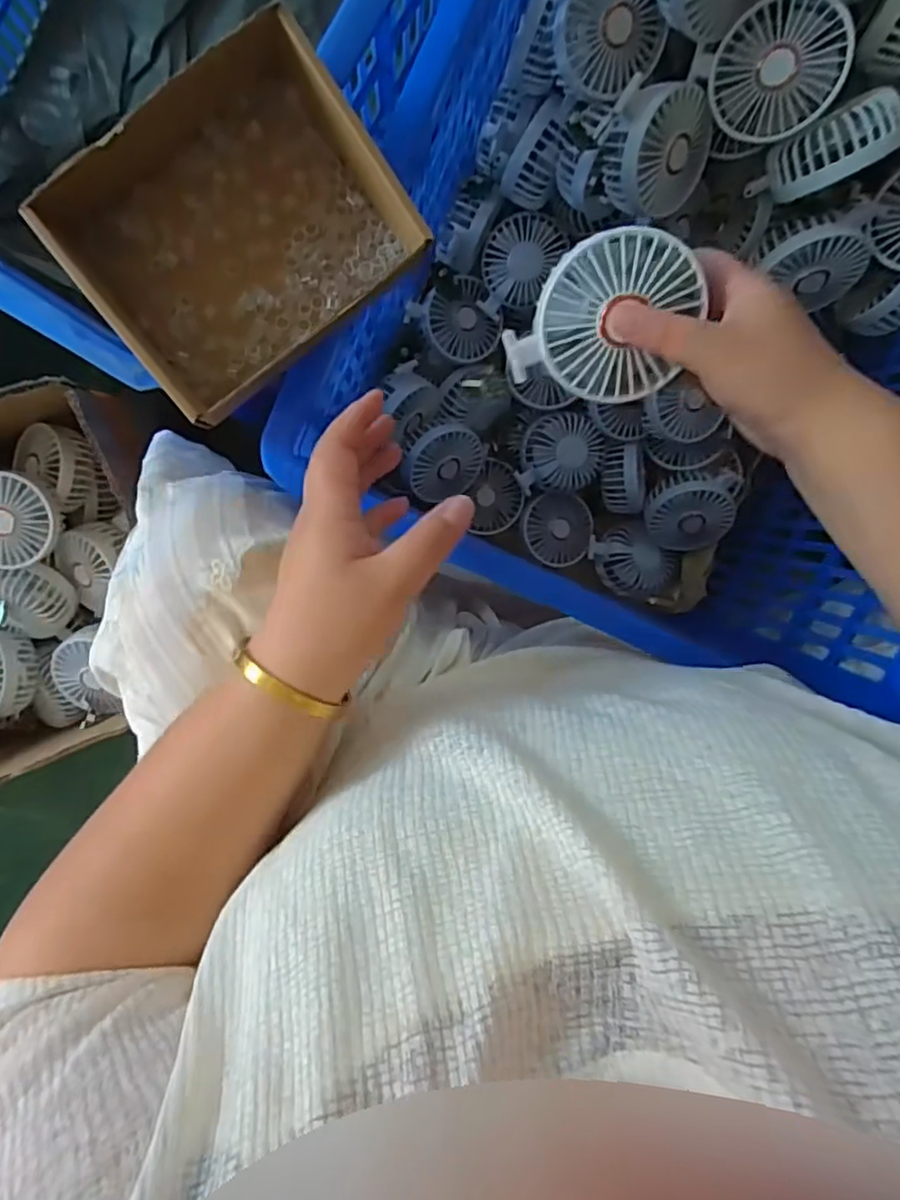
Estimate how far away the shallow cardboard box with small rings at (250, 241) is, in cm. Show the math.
Edge pixels: (105, 321), (357, 115)
Real size ≈ 17.9 cm
Apparent size = √((357 − 105)² + (321 − 115)²) = 325 px
Focal length ≈ 660 px
Distance from the camera = focal length × real size ÷ apparent size = 660 × 17.9 ÷ 325 = 36.4 cm
